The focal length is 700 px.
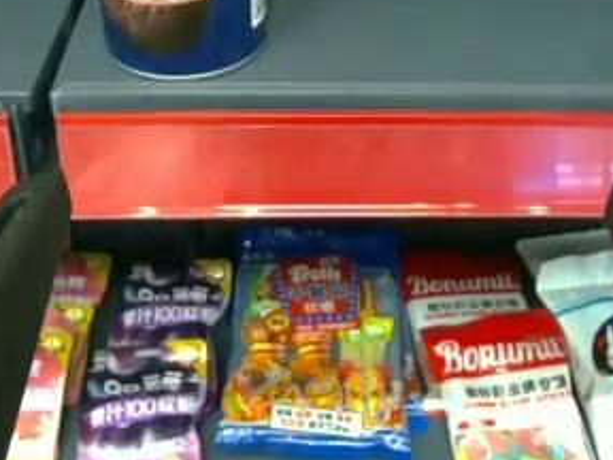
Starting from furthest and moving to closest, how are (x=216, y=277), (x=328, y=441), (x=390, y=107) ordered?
1. (x=216, y=277)
2. (x=328, y=441)
3. (x=390, y=107)

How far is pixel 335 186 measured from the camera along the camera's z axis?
0.263 m

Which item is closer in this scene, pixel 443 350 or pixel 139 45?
pixel 139 45

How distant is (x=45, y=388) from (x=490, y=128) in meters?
0.468

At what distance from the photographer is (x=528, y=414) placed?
58.8 centimetres

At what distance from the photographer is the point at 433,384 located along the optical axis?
60.8 centimetres

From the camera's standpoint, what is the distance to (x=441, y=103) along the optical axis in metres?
0.258

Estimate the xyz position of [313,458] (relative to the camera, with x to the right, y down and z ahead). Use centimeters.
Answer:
(0.6, 18.8, 57.4)

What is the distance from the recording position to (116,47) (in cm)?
26.8

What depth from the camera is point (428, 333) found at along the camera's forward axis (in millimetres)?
635

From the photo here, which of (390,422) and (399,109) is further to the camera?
(390,422)

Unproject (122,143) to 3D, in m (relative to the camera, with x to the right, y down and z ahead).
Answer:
(-0.068, -0.032, 0.258)

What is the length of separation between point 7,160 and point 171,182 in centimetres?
6.5

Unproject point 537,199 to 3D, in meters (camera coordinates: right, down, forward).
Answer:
(0.088, -0.012, 0.268)

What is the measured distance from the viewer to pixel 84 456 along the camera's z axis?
567 millimetres

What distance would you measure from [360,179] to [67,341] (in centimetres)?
44.2

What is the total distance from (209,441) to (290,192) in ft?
1.237

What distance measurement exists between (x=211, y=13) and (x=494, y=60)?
11.1 cm

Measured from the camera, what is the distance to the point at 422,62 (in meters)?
0.273

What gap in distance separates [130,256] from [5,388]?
2.048 feet

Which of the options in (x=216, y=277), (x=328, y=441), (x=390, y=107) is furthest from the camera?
(x=216, y=277)

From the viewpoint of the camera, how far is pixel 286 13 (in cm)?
29.9

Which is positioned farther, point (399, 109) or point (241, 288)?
point (241, 288)
